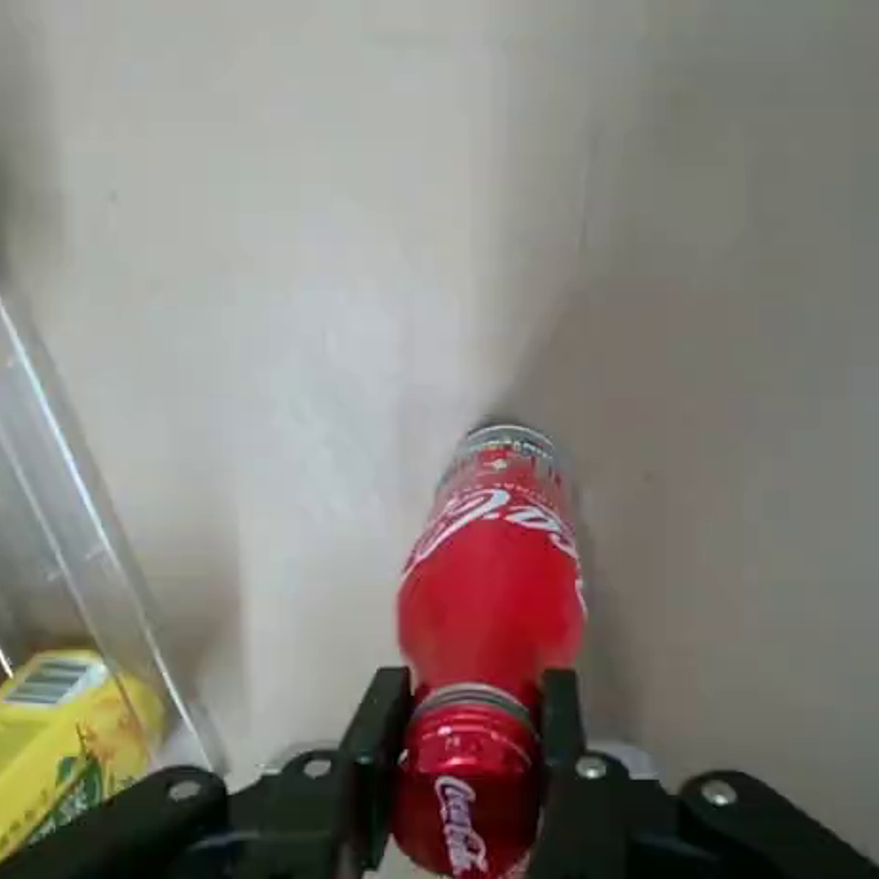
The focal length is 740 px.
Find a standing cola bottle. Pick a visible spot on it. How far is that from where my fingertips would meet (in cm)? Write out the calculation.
Where the fingertips would meet: pixel (478, 709), depth ≈ 15.6 cm
Standing cola bottle: pixel (486, 576), depth ≈ 18.2 cm
Ahead = object depth - fingertip depth = 18.2 - 15.6 = 2.6 cm
Right of the fingertips ≈ 0.1 cm
Down from the fingertips ≈ -2.5 cm
Total distance = √(ahead² + right² + down²) = √(2.6² + 0.1² + (-2.5)²) = 3.6 cm
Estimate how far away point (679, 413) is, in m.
0.296
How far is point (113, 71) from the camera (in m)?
0.270
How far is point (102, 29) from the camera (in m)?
0.266
